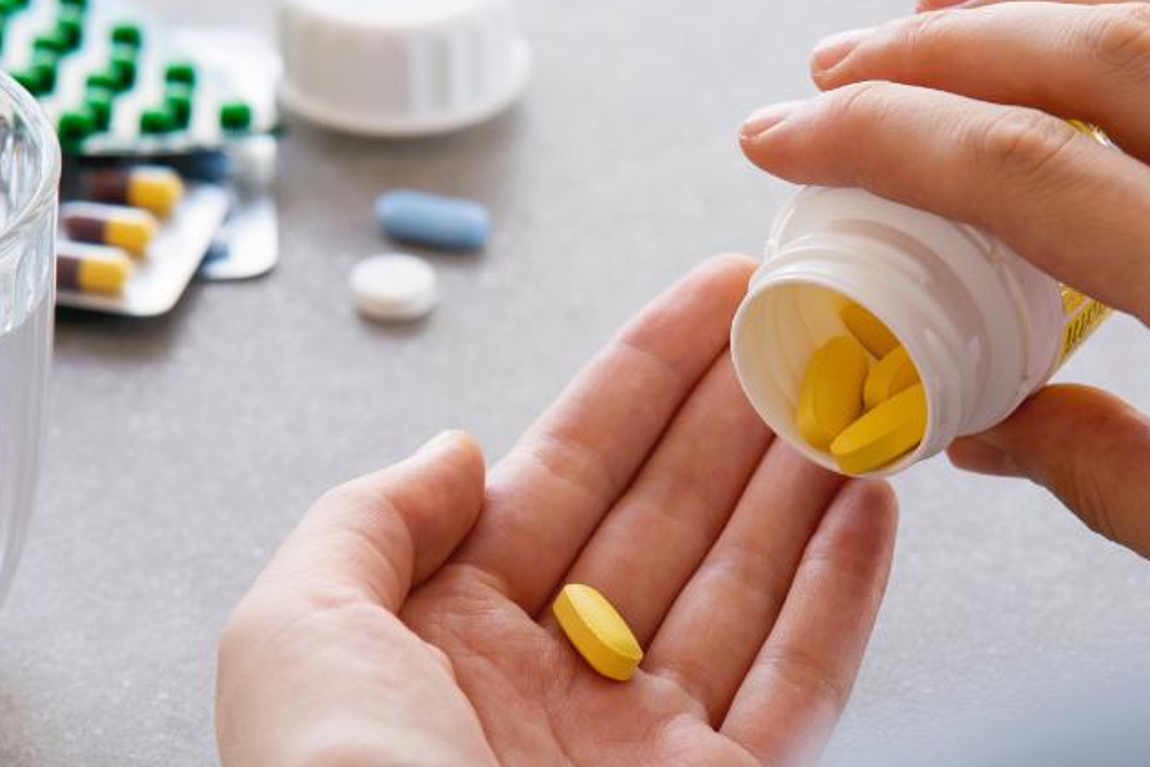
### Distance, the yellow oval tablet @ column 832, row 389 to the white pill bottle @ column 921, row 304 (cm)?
4.1

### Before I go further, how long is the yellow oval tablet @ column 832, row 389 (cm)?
1.8

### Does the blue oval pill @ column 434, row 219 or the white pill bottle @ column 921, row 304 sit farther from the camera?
blue oval pill

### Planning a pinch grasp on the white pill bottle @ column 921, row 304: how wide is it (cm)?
5.2

